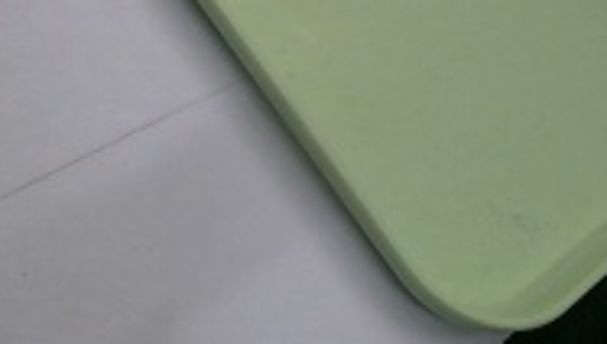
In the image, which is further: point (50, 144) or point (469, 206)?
point (469, 206)

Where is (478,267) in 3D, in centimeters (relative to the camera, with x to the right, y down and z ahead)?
(5.1, 2.8, 21.3)

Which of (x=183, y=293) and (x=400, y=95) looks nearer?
(x=183, y=293)

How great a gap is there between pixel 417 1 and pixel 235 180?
0.100 m

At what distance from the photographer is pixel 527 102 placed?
25.1 cm

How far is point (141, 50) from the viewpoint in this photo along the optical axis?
20.7 cm

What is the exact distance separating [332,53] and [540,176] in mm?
79

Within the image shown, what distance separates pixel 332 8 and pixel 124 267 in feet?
0.373

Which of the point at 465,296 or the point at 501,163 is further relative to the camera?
the point at 501,163

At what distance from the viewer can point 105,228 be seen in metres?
0.178

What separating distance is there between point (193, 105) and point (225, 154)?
0.058ft

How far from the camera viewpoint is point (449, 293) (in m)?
0.206

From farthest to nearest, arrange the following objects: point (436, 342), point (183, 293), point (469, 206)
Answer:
point (469, 206)
point (436, 342)
point (183, 293)

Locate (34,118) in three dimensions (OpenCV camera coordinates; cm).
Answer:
(-7.3, -1.4, 18.4)

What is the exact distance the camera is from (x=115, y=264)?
6.90 inches

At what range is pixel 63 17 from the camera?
7.92 inches

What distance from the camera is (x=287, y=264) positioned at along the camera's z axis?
19.4 centimetres

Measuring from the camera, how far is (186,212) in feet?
0.621

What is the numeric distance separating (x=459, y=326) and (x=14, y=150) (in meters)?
0.133

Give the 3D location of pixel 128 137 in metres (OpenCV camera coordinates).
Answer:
(-0.049, -0.009, 0.192)

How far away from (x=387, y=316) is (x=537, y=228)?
2.43 inches

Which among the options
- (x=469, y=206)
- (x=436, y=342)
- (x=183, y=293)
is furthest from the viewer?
(x=469, y=206)

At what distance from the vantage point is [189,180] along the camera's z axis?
0.194 meters
